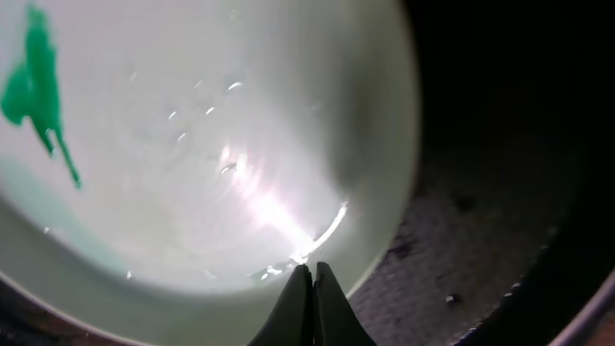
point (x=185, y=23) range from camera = 10.5 centimetres
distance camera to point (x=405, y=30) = 9.7 centimetres
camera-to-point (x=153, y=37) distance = 10.8 centimetres
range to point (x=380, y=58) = 10.1 centimetres
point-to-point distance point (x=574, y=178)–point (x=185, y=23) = 13.7 centimetres
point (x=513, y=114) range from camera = 10.1 centimetres
